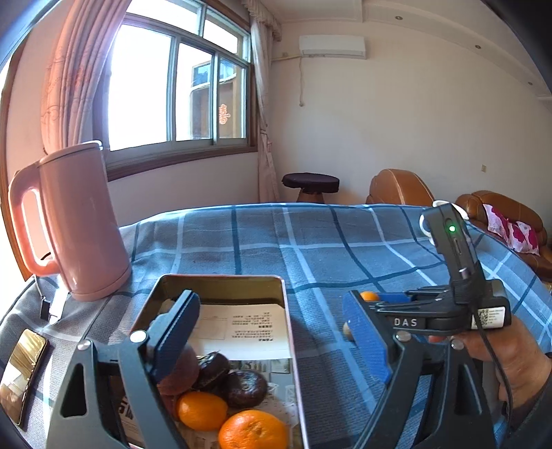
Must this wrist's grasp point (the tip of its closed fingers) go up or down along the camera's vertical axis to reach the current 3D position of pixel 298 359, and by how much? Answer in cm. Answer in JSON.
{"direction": "down", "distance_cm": 8.8}

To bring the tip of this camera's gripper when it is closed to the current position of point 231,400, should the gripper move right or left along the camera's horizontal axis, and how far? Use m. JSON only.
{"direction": "left", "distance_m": 0.029}

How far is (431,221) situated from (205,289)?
0.25 metres

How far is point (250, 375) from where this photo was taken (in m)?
0.15

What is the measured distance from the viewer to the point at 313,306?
0.25m

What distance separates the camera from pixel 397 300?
207 mm

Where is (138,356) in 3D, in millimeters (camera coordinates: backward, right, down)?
(-61, -51, 47)

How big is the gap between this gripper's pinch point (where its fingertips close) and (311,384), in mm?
111

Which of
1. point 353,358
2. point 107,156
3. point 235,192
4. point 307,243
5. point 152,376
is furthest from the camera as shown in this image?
point 235,192

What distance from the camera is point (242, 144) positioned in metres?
2.07

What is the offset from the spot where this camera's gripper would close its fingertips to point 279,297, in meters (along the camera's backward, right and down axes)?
(-0.117, 0.012, 0.038)

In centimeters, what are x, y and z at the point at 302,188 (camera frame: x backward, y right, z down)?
(-207.2, 32.8, -47.9)

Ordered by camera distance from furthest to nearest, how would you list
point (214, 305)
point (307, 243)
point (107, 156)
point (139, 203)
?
1. point (139, 203)
2. point (107, 156)
3. point (307, 243)
4. point (214, 305)

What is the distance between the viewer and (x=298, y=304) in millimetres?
259

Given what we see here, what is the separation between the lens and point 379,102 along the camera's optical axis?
1797 mm

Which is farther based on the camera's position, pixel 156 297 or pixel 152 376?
pixel 156 297

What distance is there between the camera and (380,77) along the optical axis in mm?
1649

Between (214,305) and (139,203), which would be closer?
(214,305)

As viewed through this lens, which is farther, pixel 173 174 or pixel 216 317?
pixel 173 174

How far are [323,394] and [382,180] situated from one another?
1.73 meters

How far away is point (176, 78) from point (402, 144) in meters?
2.32

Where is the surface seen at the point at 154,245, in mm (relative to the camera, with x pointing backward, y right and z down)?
(-352, -216, 17)

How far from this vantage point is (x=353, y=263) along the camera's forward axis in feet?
1.13

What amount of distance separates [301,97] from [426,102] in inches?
60.60

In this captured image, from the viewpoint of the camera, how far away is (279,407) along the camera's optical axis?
0.13 meters

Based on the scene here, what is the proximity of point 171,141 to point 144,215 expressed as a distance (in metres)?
0.53

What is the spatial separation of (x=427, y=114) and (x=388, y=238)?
7.893ft
